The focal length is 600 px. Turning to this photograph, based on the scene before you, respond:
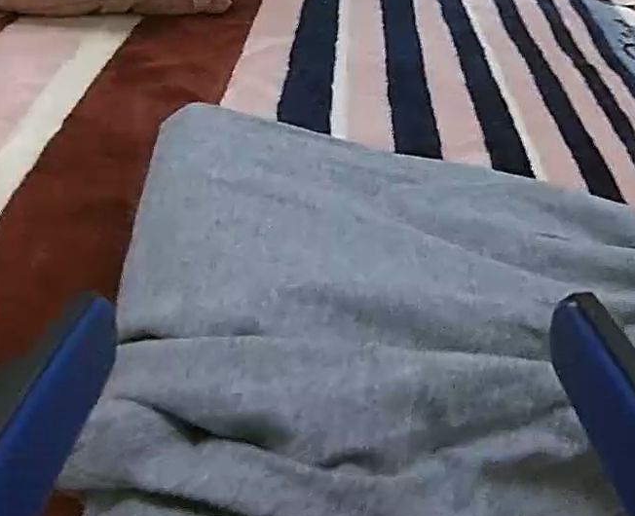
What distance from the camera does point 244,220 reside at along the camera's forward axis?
0.20 meters

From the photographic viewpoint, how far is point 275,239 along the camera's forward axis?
198 millimetres

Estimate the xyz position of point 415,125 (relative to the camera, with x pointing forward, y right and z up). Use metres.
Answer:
(0.374, 0.063, 0.085)

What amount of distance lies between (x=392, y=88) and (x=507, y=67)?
149mm

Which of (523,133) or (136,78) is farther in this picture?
(523,133)

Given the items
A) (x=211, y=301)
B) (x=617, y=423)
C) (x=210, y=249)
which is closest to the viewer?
(x=617, y=423)

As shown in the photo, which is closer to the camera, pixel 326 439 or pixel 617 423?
pixel 617 423

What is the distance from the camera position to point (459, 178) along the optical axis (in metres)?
0.26

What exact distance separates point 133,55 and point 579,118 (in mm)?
351

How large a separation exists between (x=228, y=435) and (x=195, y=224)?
8.4 cm

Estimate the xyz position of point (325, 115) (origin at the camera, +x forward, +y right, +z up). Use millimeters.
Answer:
(355, 5, 86)

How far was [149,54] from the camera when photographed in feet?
1.14

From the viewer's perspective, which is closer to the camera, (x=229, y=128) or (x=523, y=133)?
(x=229, y=128)

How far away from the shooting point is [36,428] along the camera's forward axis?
0.282 ft

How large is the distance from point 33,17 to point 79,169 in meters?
0.16

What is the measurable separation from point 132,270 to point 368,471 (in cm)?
10.2

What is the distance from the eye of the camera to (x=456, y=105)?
410mm

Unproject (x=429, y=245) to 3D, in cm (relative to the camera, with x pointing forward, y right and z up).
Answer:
(21.7, 4.1, 0.4)

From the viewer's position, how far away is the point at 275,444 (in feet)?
0.45

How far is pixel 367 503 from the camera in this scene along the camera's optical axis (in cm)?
13.1

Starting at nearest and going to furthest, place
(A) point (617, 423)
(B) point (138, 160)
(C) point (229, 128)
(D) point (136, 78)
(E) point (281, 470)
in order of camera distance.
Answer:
(A) point (617, 423), (E) point (281, 470), (C) point (229, 128), (B) point (138, 160), (D) point (136, 78)

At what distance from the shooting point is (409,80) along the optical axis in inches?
16.53

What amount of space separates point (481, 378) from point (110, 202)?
0.18 m
